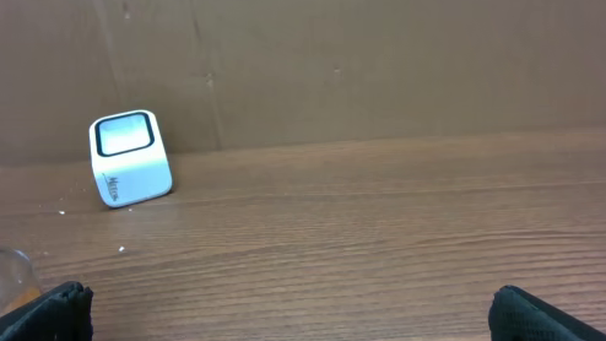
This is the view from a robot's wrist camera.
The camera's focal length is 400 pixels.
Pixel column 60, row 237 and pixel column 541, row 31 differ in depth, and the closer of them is pixel column 60, row 237.
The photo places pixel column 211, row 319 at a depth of thirteen inches.
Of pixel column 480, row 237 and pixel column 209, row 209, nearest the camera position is pixel column 480, row 237.
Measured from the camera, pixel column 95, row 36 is twenty-three inches away.
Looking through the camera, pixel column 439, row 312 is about twelve inches away.
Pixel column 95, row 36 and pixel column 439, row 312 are twenty-three inches apart.
